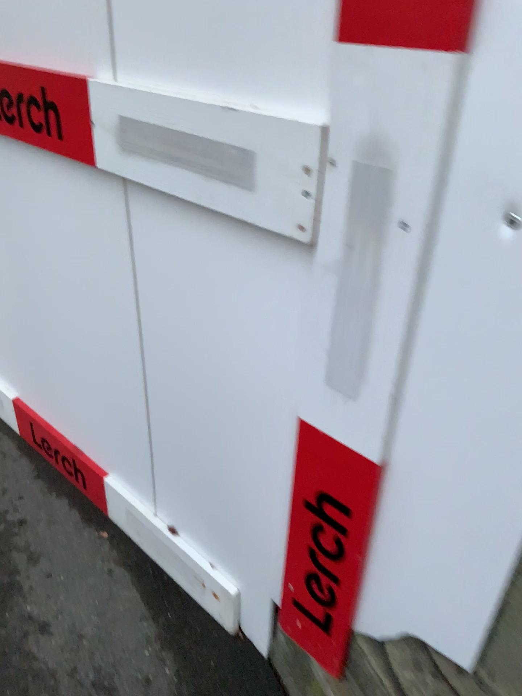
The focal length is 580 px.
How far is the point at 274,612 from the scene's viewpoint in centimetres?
117

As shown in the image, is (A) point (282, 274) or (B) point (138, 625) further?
(B) point (138, 625)

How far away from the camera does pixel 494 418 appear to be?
2.16ft

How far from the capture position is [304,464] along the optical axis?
90 cm

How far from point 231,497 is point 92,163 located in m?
0.68

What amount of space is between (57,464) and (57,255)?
75 cm

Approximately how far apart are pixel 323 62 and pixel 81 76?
0.52 m

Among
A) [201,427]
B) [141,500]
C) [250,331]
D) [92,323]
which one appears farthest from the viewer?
[141,500]

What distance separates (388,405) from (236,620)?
0.84 meters

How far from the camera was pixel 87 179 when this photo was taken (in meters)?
1.11

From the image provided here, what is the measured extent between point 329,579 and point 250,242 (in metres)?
0.57

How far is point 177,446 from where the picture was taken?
1.24 metres

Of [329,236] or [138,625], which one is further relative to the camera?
[138,625]

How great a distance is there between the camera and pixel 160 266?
1.04 m

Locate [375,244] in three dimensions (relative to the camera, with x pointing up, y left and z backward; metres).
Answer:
(0.11, -0.13, -0.66)

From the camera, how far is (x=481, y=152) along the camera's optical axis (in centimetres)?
56

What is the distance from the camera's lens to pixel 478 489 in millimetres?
705

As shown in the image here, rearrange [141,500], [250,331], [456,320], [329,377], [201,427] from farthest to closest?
[141,500]
[201,427]
[250,331]
[329,377]
[456,320]

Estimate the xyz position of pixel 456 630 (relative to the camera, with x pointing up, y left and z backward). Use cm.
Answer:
(-41, -28, -81)

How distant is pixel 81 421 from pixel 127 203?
0.74m

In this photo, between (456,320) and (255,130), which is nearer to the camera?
(456,320)

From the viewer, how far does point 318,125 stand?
670mm

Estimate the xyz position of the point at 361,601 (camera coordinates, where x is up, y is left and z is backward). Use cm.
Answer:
(-41, -16, -92)
